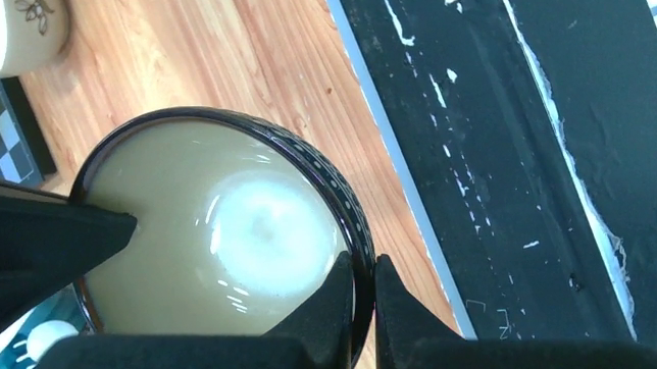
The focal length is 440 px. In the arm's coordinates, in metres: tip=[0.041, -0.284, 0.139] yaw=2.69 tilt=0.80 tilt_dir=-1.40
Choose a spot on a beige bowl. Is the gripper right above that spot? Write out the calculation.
Beige bowl: at (3, 10)
Spot straight below the gripper: (481, 191)
Gap right in the picture ≈ -0.367 m
Gap up in the picture ≈ 0.113 m
Picture right, in the arm's axes = (cos(yaw), sin(yaw)) = (cos(2.69), sin(2.69)) = (-0.900, 0.436)
Picture up, in the arm's axes = (-sin(yaw), cos(yaw)) = (-0.436, -0.900)
Move = gap right * picture right + gap up * picture up = -0.367 * (-0.900, 0.436) + 0.113 * (-0.436, -0.900) = (0.281, -0.262) m
New position = tip + move = (0.041, -0.284) + (0.281, -0.262) = (0.322, -0.546) m
Length of the move = sqrt(0.281^2 + (-0.262)^2) = 0.384 m
Lined up (within 0.02 m)? 0.384 >= 0.02, so no
